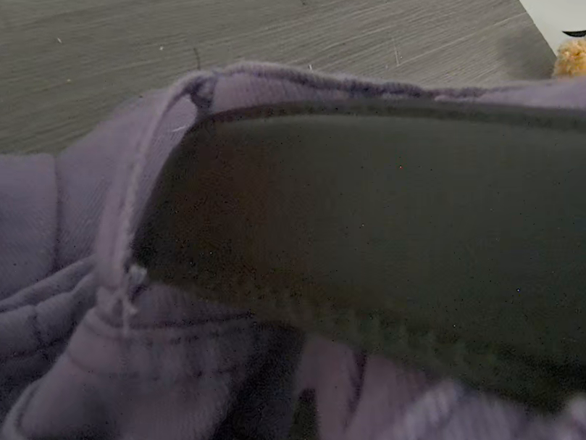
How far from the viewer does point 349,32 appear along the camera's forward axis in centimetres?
36.9

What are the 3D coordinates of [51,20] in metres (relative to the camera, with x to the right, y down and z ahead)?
(-0.131, -0.103, 0.263)

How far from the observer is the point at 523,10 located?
0.513 meters

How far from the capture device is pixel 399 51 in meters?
0.389

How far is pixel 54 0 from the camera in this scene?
268 millimetres

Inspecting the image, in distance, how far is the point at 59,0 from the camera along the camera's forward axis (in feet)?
0.882

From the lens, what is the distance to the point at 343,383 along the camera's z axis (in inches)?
3.10

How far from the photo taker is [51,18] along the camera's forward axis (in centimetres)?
26.4

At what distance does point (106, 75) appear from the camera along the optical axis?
0.268m

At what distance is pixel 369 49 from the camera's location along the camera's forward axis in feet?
1.225

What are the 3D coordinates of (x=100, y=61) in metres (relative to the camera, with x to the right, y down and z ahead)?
(-0.106, -0.083, 0.269)

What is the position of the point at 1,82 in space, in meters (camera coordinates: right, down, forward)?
(-0.142, -0.064, 0.243)
